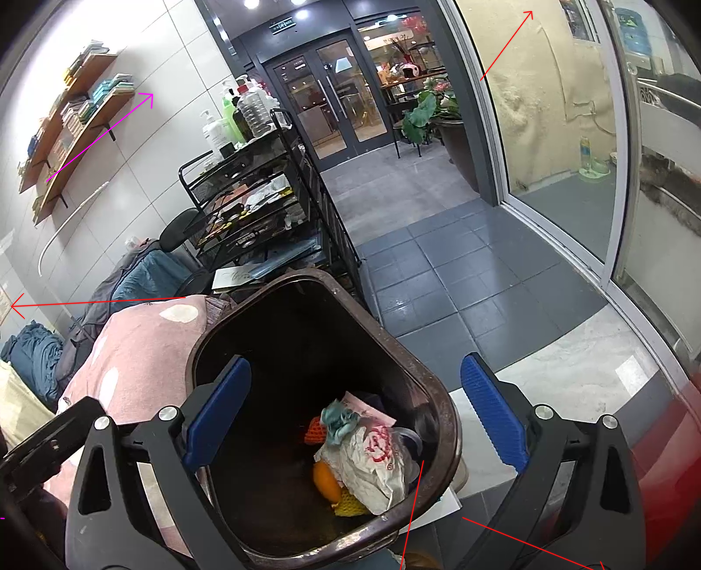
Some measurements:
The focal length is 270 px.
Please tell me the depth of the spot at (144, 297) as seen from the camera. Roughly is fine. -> 35in
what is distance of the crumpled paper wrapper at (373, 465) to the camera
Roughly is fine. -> 11in
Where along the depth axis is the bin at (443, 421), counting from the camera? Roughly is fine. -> 6in
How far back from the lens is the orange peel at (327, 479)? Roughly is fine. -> 13in
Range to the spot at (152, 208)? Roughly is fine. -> 44in
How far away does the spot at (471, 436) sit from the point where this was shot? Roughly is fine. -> 24in
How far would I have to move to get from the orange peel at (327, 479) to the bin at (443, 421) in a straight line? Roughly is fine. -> 11in
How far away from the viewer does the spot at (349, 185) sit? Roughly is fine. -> 115in
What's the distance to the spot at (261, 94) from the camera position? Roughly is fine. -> 25in
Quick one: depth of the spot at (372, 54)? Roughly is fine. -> 115in
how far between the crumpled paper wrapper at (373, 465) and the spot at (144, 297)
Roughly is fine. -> 44in
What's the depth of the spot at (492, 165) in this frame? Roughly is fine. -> 48in
